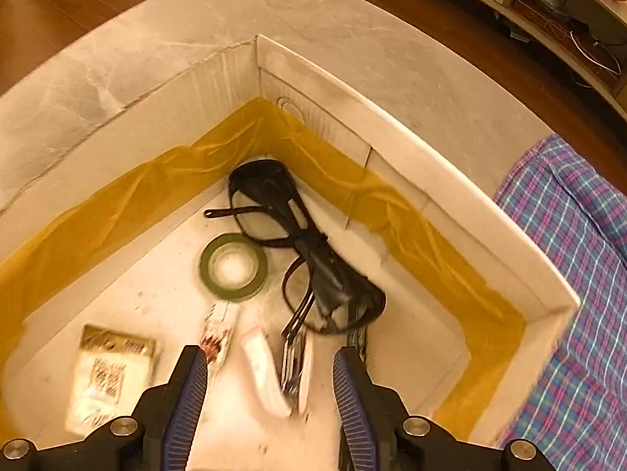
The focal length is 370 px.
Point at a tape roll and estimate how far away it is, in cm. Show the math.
Pixel: (240, 268)
Edges: (214, 294), (251, 241)
Apparent span = sqrt((251 - 214)^2 + (294 - 241)^2) = 65 px
True span: about 4.7 cm
Depth = focal length * true span / apparent span = 370 * 4.7 / 65 = 26.8 cm
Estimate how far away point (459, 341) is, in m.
0.255
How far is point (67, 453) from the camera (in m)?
0.068
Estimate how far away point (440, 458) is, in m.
0.063
